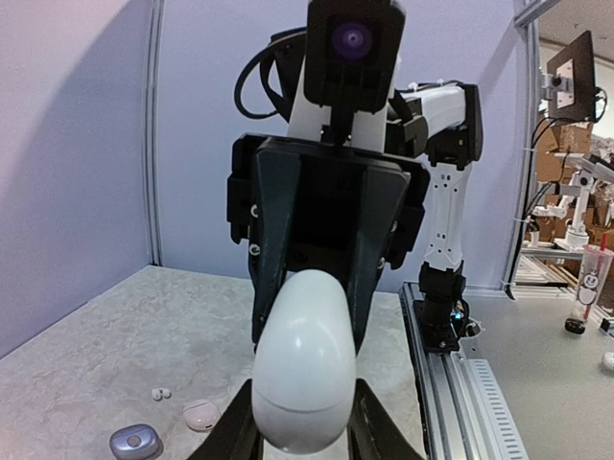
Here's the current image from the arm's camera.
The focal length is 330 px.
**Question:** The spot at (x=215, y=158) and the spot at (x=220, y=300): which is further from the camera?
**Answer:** spot at (x=215, y=158)

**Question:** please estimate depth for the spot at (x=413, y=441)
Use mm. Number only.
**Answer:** 338

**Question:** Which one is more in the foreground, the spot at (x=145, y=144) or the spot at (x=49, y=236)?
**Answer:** spot at (x=49, y=236)

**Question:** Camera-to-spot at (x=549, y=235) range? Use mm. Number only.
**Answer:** 1126

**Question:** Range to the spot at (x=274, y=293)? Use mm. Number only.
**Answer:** 105

